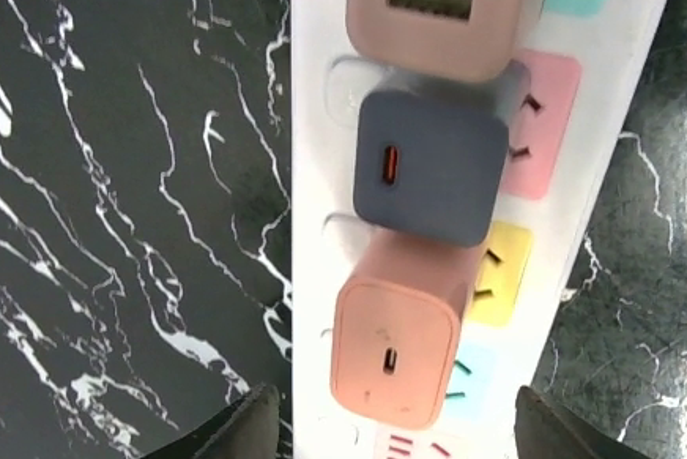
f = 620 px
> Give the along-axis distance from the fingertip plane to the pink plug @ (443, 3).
0.3 inches
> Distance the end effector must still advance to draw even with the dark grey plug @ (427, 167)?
0.6 inches
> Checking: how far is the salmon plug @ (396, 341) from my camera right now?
5.3 inches
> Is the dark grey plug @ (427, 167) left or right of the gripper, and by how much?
Right 0.3 inches
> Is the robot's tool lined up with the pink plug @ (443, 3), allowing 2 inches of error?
No
